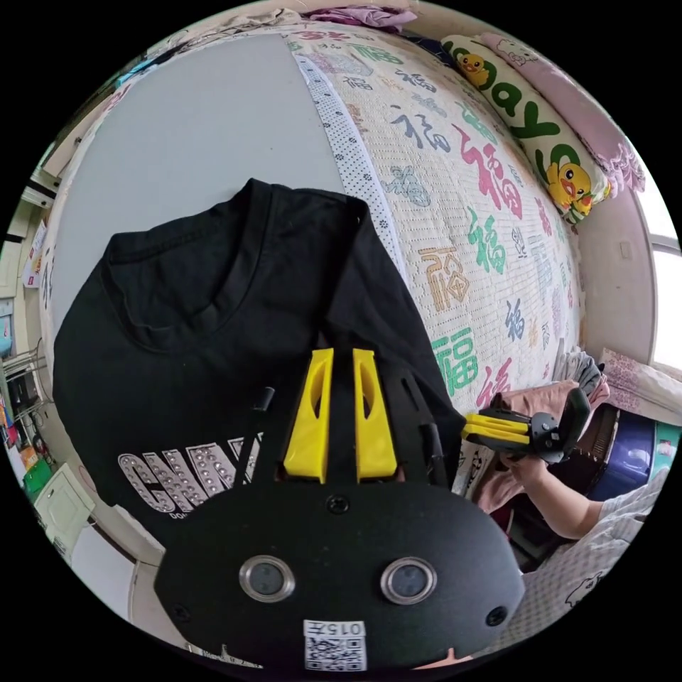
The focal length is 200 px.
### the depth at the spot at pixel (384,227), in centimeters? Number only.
24.9

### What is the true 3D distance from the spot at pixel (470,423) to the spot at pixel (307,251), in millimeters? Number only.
413

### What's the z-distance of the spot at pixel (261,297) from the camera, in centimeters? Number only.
20.8

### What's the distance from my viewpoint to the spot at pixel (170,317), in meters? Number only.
0.178

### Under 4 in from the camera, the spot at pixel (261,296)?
no

